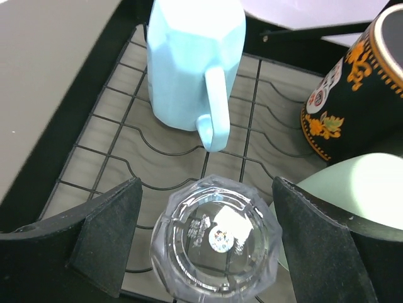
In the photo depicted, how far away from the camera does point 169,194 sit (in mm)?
231

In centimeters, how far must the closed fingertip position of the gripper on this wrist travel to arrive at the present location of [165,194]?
9.1

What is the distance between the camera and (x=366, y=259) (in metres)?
0.060

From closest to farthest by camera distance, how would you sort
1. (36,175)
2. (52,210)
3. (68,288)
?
(68,288)
(36,175)
(52,210)

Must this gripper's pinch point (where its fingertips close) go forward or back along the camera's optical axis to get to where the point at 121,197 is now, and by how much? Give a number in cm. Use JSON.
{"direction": "back", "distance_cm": 3.3}

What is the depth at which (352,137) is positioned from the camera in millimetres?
211

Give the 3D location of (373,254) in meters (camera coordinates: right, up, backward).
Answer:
(0.040, -0.024, -0.058)

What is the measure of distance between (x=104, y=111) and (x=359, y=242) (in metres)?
0.244

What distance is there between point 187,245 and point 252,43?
0.808 feet

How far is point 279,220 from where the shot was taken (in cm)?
13.3

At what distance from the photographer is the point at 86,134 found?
238mm

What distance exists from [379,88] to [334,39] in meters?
0.116

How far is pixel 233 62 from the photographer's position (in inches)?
7.21

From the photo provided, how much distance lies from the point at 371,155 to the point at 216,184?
0.297 ft

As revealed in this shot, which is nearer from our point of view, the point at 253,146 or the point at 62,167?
the point at 62,167

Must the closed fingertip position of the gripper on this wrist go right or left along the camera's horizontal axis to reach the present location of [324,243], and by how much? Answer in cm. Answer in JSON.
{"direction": "right", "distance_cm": 4.0}

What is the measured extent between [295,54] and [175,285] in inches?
10.67

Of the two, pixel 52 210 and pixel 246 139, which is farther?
pixel 246 139

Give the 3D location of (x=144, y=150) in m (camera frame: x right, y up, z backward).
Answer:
(-0.059, 0.001, -0.242)

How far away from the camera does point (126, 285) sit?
20.1 cm

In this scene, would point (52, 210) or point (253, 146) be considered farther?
point (253, 146)

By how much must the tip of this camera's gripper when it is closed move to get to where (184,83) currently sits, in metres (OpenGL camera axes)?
(-0.016, 0.071, -0.039)

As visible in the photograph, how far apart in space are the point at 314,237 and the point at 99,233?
0.265 ft

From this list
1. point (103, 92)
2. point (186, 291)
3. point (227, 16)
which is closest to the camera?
point (186, 291)

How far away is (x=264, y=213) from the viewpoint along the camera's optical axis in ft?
0.449

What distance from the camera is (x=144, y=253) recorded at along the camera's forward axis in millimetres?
211

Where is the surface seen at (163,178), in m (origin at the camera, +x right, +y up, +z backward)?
(-0.039, -0.025, -0.234)
